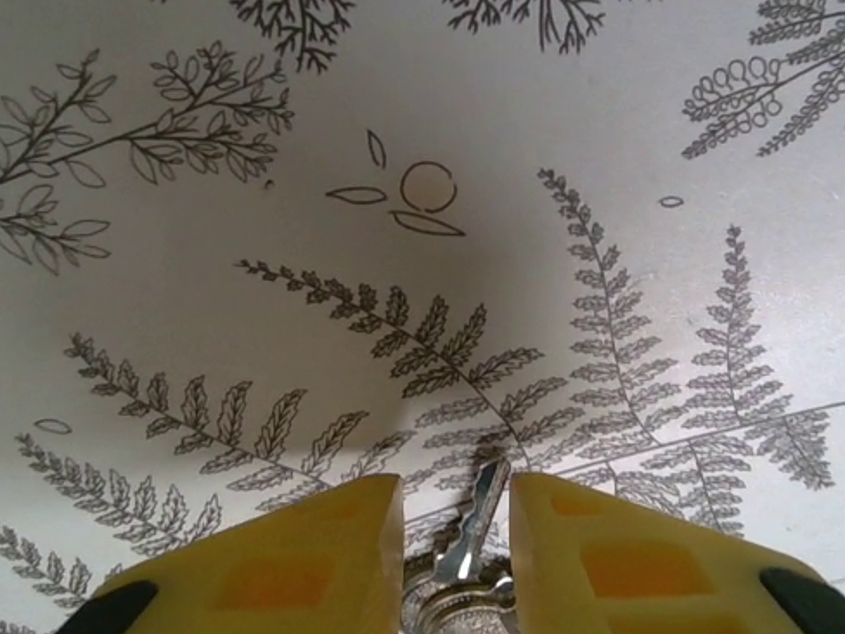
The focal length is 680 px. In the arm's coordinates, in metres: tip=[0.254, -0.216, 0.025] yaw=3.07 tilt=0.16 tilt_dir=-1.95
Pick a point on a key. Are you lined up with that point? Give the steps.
Key: pixel (482, 504)
Going straight down, the gripper lands at: (454, 453)
Error right in the image ~ 0.005 m
Error up in the image ~ -0.011 m
Image right, in the arm's axes = (cos(yaw), sin(yaw)) = (cos(3.07), sin(3.07)) = (-0.997, 0.072)
Image up, in the arm's axes = (-sin(yaw), cos(yaw)) = (-0.072, -0.997)
Move = error right * image right + error up * image up = 0.005 * (-0.997, 0.072) + (-0.011) * (-0.072, -0.997) = (-0.004, 0.011) m
New position = tip + move = (0.254, -0.216) + (-0.004, 0.011) = (0.250, -0.205) m
Distance to move = sqrt((-0.004)**2 + 0.011**2) = 0.012 m
Lined up (within 0.02 m)? 0.012 < 0.02, so yes
